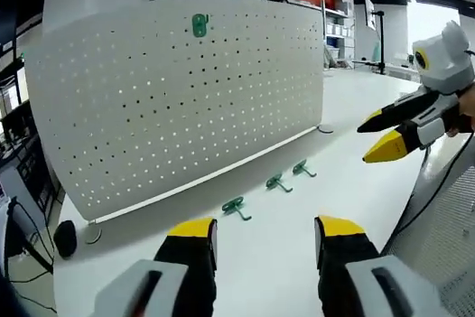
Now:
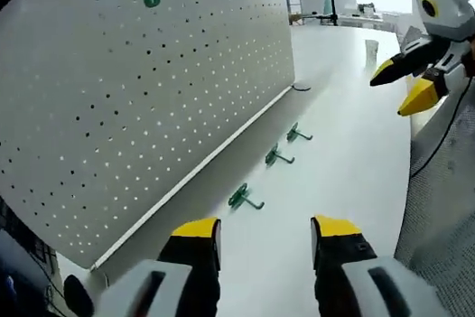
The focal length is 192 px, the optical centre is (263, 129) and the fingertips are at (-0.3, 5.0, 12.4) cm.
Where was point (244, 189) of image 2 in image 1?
[239, 202]
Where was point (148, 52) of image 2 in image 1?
[190, 73]
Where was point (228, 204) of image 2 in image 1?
[222, 209]
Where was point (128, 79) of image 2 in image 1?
[169, 89]
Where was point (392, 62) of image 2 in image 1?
[381, 112]
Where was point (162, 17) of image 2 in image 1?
[206, 46]
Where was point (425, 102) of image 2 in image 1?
[391, 153]
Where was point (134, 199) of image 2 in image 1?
[149, 181]
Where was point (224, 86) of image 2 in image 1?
[249, 113]
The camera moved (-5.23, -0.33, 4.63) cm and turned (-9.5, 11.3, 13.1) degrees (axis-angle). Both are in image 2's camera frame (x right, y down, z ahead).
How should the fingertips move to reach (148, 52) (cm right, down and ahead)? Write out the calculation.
Same point in image 1: (190, 73)
Lens distortion: too large to triangulate
Estimated depth ≈ 21.1 cm
Right of the camera ≈ -15.7 cm
Down from the camera ≈ -10.4 cm
From the fingertips = (right, down, depth) - fingertips = (-15.7, -10.4, 21.1) - (-0.3, 5.0, 12.4) = (-15.4, -15.4, 8.7) cm
If I closed now, would that point be between the fingertips? no
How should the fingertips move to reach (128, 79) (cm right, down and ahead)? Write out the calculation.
Same point in image 1: (169, 89)
Lens distortion: too large to triangulate
Estimated depth ≈ 19.8 cm
Right of the camera ≈ -17.6 cm
Down from the camera ≈ -6.6 cm
From the fingertips = (right, down, depth) - fingertips = (-17.6, -6.6, 19.8) - (-0.3, 5.0, 12.4) = (-17.3, -11.6, 7.4) cm
If I closed now, would that point be between the fingertips? no
